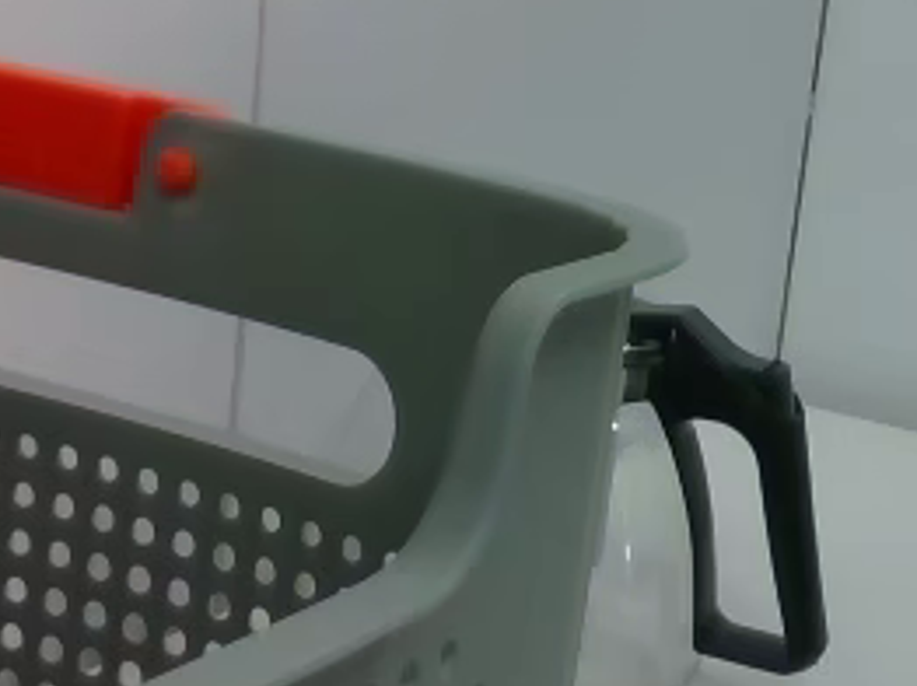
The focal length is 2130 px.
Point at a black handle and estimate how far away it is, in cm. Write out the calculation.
Pixel: (691, 372)
Endpoints: (697, 310), (784, 674)
Span in pixels = sqrt((784 - 697)**2 + (674 - 310)**2) = 374 px
Real span ~ 11.2 cm
Distance from the camera = focal length * real span / span in pixels = 2130 * 11.2 / 374 = 63.8 cm
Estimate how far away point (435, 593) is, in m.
0.276
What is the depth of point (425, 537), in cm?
28.7
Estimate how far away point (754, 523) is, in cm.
77.2
